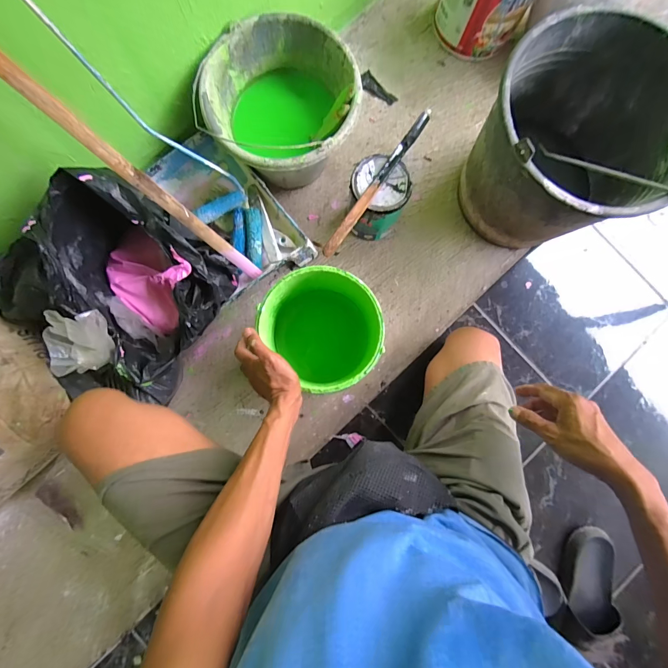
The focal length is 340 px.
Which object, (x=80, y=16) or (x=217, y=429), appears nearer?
(x=80, y=16)

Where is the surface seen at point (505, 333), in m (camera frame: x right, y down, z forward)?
(0.352, -0.002, 0.702)

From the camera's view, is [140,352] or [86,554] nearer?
[140,352]

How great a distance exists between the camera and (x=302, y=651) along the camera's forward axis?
21.5cm

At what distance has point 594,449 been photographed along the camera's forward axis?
0.35 m

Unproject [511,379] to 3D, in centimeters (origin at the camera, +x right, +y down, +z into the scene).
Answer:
(36.2, 9.1, 69.6)

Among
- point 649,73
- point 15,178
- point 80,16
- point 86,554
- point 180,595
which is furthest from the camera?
point 86,554

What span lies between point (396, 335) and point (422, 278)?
13.1 centimetres

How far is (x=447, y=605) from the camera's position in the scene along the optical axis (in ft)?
0.85

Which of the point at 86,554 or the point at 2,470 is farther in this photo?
the point at 86,554

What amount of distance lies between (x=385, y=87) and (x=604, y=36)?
0.38 meters

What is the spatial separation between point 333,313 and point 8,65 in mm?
512

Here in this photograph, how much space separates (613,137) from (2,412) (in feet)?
3.67

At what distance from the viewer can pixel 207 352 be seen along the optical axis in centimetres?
67.5

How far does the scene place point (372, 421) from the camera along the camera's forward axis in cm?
67.5

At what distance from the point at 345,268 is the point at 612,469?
1.705 ft

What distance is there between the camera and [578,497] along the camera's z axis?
0.67m

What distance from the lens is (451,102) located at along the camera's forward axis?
2.450 feet

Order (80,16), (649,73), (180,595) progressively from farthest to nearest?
1. (649,73)
2. (80,16)
3. (180,595)

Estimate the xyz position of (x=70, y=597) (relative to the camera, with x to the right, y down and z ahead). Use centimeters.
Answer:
(-50.2, 50.1, 63.9)

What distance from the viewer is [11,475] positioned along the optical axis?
21.33 inches

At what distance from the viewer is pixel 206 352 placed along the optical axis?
675 mm

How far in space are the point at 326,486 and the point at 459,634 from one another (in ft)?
0.62
